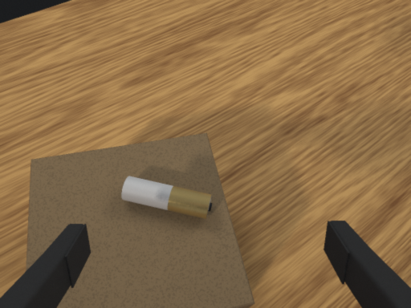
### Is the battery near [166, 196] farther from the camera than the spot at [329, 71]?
Nope

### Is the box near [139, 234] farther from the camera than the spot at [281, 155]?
Nope

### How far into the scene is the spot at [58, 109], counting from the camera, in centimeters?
Approx. 32.4 centimeters

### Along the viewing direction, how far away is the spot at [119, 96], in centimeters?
Approx. 33.7 centimeters

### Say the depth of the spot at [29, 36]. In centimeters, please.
Approx. 37.5 centimeters

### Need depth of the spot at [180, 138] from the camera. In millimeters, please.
Approx. 223 millimeters

